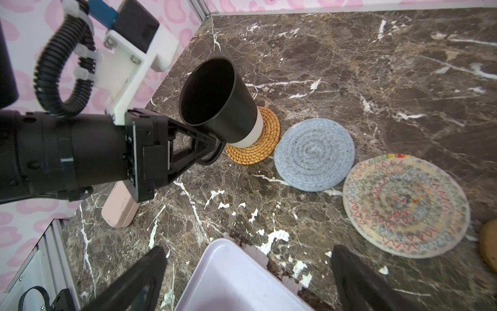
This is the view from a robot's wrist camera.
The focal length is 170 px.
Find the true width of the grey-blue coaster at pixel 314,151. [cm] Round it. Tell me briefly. Around 10 cm, I'd say.
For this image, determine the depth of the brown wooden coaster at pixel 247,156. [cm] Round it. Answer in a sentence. It's 29 cm away.
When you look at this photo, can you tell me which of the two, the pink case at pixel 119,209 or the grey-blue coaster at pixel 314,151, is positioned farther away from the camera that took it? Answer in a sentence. The more distant is the pink case.
